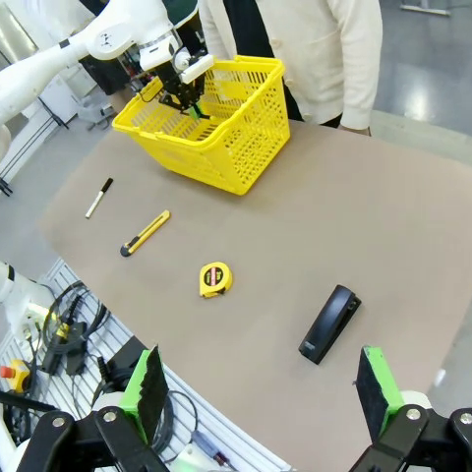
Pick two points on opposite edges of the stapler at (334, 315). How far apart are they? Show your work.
Physical size ≈ 11.3 cm
Edges: (307, 357), (351, 291)
Size in pixels = √((351 − 307)² + (357 − 291)²) = 79 px
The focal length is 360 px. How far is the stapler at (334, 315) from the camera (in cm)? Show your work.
Depth = focal length × physical size ÷ size in pixels = 360 × 11.3 ÷ 79 = 51.5 cm
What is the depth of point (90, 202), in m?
0.953
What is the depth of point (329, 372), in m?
0.494
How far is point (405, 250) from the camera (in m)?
0.549
